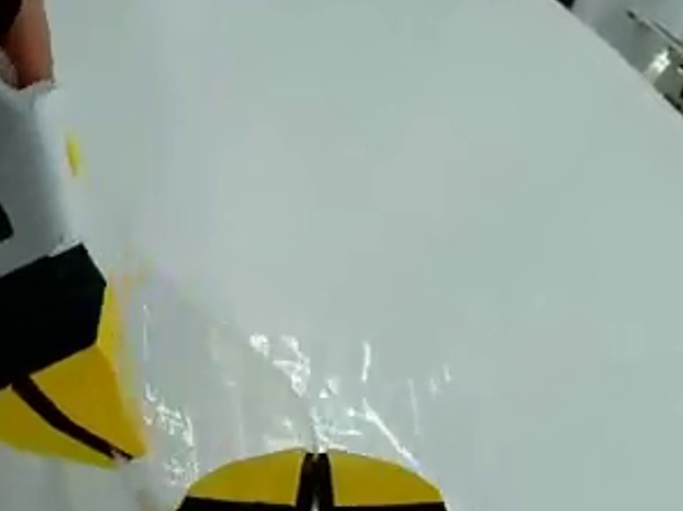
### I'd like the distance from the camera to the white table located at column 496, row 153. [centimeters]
43.2 cm.

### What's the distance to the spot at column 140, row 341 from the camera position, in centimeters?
22.0 cm.

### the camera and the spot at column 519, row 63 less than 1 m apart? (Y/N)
Y.

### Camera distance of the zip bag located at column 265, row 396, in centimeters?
22.6 cm.

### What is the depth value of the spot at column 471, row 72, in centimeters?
53.2 cm.

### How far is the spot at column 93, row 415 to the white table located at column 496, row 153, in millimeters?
409 mm.

